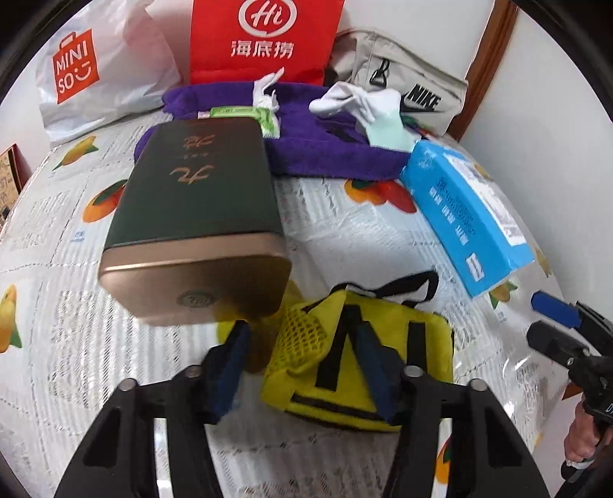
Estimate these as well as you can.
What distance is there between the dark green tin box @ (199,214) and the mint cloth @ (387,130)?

24 cm

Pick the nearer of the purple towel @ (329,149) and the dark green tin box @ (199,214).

the dark green tin box

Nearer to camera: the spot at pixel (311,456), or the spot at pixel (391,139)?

the spot at pixel (311,456)

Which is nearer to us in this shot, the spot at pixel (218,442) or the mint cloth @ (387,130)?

the spot at pixel (218,442)

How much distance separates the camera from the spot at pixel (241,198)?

9 cm

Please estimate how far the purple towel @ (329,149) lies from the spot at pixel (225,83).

22 cm

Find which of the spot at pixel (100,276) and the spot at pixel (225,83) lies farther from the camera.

the spot at pixel (225,83)

